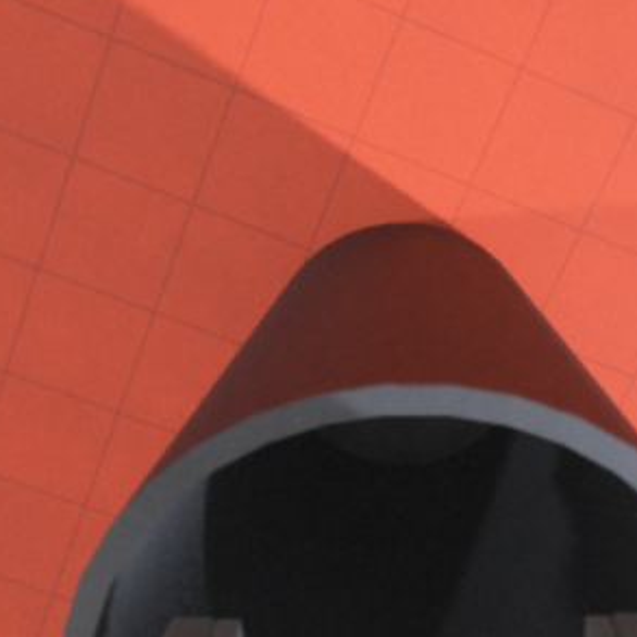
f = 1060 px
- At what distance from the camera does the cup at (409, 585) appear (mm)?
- Approx. 173 mm.
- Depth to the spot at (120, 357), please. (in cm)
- Approx. 20.5 cm.
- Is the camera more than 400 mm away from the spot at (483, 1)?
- No.
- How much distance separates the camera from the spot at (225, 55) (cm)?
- Approx. 18.4 cm.
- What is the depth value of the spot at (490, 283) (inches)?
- Approx. 6.0 in.
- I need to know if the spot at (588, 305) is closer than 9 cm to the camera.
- No.
